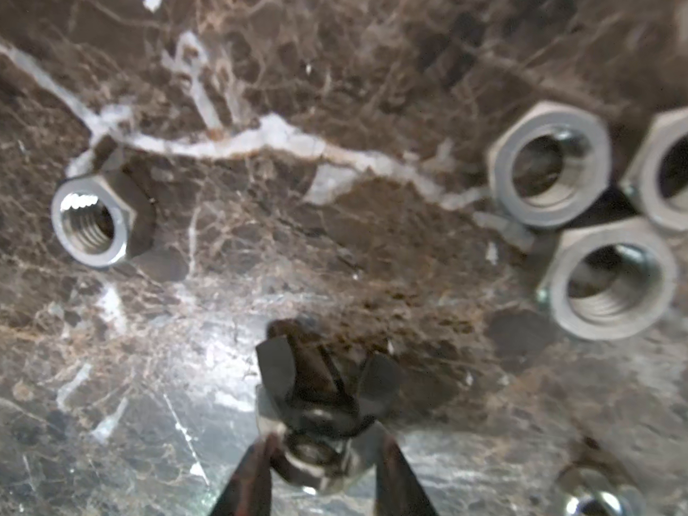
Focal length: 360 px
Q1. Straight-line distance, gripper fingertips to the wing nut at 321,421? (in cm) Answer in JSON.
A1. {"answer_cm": 1.1}

